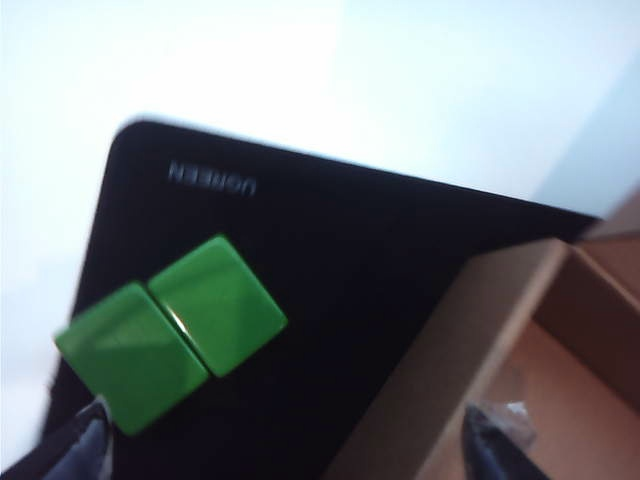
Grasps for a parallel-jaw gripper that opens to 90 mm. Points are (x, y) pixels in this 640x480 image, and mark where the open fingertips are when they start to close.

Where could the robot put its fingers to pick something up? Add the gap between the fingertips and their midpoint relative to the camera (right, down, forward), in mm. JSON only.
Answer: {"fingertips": [[133, 257], [229, 402]], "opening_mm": 67, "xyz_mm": [-57, 34, 175]}

